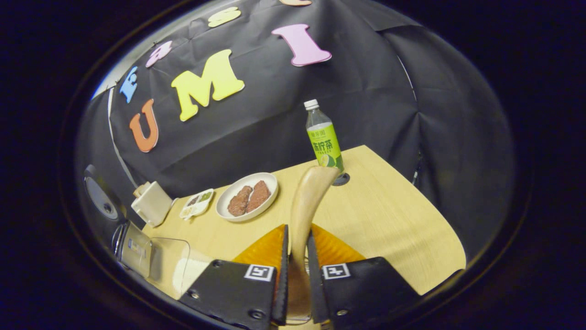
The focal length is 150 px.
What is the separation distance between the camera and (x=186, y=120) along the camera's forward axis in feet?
1.655

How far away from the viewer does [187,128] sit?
1.700 feet

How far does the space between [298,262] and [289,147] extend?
1.699 feet

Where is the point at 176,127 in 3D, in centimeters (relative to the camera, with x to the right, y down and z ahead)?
(-55.8, -21.7, 50.8)

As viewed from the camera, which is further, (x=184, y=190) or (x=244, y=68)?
(x=184, y=190)

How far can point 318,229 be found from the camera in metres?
0.126

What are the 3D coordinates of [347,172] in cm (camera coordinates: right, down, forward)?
(13.8, 1.4, 35.7)

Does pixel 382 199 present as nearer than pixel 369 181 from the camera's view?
Yes

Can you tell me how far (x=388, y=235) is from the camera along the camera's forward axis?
169 mm

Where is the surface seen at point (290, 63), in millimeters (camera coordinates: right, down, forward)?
(-12, -450, 423)

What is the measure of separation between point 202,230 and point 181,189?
0.492m

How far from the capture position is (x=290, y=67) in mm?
433

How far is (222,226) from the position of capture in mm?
322

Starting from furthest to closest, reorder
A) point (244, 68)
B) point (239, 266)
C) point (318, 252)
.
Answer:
point (244, 68) → point (318, 252) → point (239, 266)

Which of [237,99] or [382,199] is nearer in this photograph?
[382,199]

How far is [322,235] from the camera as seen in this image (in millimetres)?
117

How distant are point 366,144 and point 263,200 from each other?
1.638 ft

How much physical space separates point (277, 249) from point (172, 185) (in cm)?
85.3

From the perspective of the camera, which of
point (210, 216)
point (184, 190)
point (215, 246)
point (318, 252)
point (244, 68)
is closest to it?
point (318, 252)

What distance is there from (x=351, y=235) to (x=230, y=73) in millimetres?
702

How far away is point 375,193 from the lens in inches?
10.25

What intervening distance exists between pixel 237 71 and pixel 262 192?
0.531 meters

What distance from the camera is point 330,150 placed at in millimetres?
309
